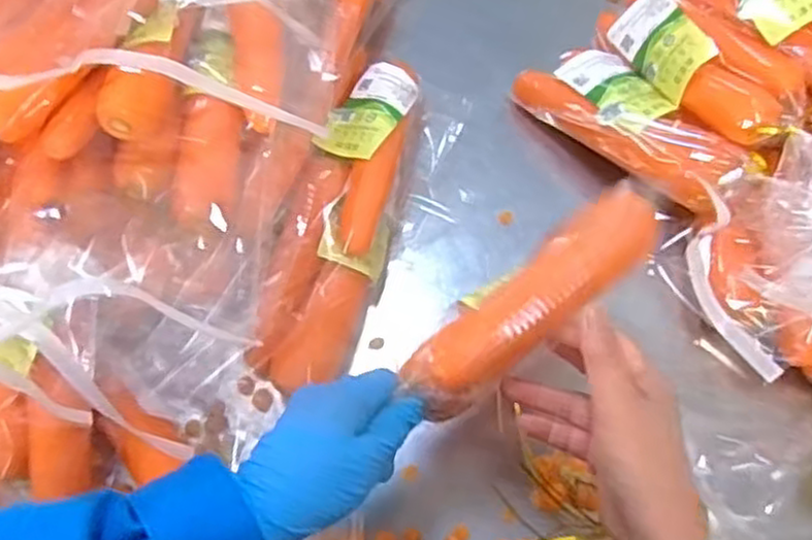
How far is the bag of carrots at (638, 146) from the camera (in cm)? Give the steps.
Endpoints: (513, 80), (725, 211)
Real span ≈ 20.2 cm
Apparent span = √((725 − 513)² + (211 − 80)²) = 249 px
Focal length ≈ 760 px
Depth = focal length × real span / apparent span = 760 × 20.2 / 249 = 61.7 cm
